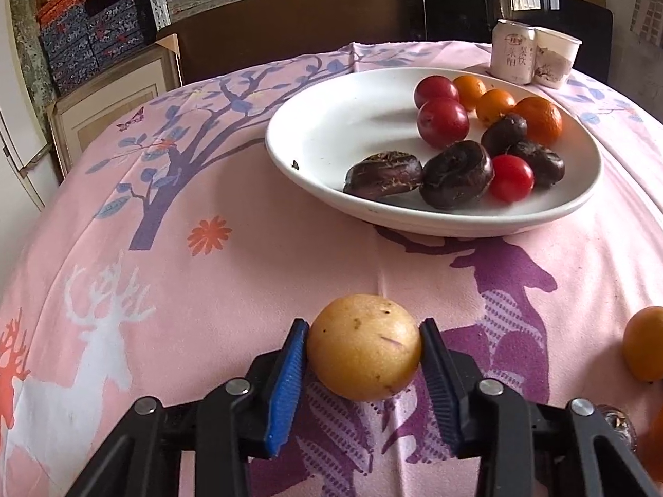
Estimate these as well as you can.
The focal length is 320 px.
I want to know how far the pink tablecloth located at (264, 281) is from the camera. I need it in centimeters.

16.4 cm.

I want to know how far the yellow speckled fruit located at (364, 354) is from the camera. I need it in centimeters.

9.7 cm.

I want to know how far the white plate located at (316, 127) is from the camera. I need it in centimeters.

25.1 cm.

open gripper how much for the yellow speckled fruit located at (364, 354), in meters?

0.040 m.

